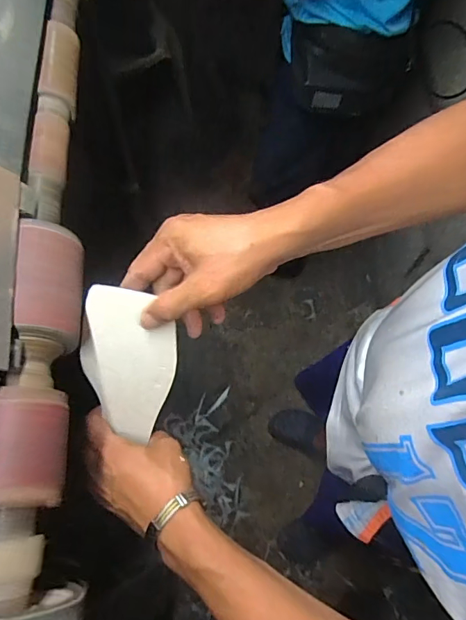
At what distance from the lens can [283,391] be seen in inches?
57.66

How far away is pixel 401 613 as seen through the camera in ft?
4.035

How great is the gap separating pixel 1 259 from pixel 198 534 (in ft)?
0.877

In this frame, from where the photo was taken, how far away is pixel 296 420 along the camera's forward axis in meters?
1.356

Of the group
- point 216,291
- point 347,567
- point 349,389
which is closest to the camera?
point 216,291

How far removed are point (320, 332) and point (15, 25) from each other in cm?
129.5

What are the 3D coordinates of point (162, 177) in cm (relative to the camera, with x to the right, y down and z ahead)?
(-24.5, -45.7, 150.2)

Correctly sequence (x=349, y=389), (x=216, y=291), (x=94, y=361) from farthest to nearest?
(x=349, y=389) → (x=94, y=361) → (x=216, y=291)

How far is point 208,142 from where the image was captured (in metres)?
1.723

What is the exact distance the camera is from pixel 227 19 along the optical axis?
156.6 centimetres

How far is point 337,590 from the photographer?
1.269 metres

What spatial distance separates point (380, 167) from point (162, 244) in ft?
0.625

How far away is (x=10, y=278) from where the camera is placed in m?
0.314

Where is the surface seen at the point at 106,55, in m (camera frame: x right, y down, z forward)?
(-0.423, -0.854, 1.449)

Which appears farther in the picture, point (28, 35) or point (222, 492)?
point (222, 492)

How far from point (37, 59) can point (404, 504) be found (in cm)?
54.2

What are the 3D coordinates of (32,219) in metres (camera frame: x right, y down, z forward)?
(-0.160, -0.072, 0.346)

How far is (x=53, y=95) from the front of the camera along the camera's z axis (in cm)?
42.0

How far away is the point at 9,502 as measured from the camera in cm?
26.9

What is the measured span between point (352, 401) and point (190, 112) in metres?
1.419

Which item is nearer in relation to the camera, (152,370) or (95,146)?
(152,370)

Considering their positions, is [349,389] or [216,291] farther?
[349,389]

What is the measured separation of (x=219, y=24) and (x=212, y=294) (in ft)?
5.183
